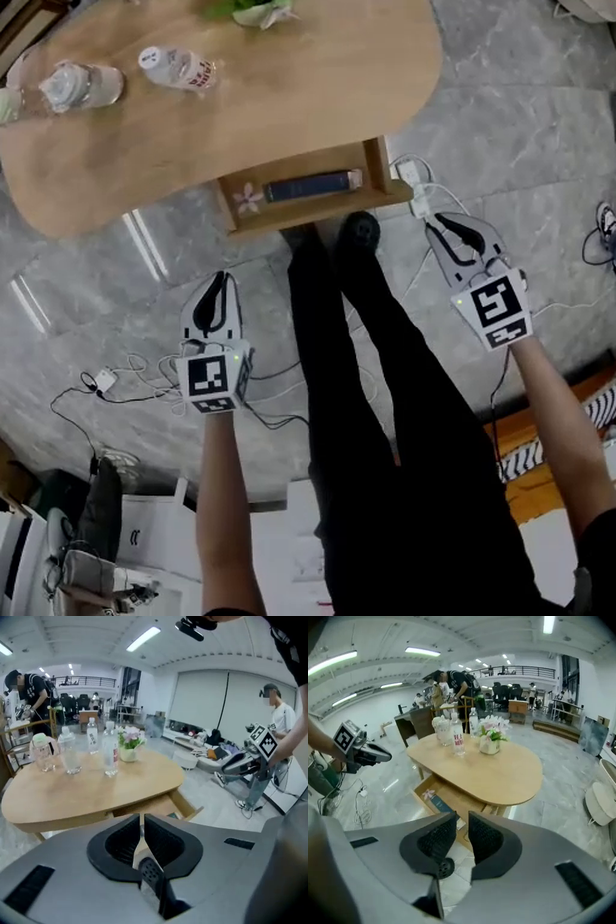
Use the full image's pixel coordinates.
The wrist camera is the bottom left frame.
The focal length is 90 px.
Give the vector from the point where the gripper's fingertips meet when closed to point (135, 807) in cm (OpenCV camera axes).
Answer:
(-7.4, 11.9, 26.9)

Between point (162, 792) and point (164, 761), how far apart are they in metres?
0.28

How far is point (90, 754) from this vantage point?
0.49 metres

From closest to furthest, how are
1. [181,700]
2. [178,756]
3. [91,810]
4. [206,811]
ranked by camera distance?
[91,810] < [206,811] < [178,756] < [181,700]

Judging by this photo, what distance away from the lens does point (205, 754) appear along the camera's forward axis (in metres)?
1.87

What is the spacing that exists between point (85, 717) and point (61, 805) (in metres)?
3.14

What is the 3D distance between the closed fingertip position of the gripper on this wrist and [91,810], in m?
0.21

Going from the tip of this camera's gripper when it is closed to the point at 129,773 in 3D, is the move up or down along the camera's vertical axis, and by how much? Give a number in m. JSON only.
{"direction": "up", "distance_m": 0.033}

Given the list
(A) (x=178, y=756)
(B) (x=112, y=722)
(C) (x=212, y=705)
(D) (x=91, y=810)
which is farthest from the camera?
(C) (x=212, y=705)

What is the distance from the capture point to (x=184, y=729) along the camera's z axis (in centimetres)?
288.5

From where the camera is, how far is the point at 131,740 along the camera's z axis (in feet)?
1.50

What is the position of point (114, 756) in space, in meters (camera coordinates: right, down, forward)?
(-0.152, -0.051, 0.334)

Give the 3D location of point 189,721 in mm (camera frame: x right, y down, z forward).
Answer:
(1165, -1536, 2624)

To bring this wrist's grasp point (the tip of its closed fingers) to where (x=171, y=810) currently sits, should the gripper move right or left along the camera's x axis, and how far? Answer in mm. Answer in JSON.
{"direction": "right", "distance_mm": 96}

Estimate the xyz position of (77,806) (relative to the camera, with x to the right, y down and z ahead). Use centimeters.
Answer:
(-22.9, 11.5, 21.0)

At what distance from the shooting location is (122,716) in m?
3.61

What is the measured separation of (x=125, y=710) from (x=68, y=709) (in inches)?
90.02

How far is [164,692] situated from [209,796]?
3590mm

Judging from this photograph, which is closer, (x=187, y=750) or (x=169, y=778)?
(x=169, y=778)

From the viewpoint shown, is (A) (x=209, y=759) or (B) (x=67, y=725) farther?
(B) (x=67, y=725)

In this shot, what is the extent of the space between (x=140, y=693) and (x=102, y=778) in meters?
4.87

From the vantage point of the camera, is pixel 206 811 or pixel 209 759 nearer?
pixel 206 811

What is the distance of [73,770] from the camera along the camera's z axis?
12.02 inches

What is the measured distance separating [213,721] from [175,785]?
8.887ft

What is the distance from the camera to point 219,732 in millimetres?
1965

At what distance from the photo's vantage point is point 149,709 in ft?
11.38

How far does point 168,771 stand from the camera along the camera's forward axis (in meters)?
0.50
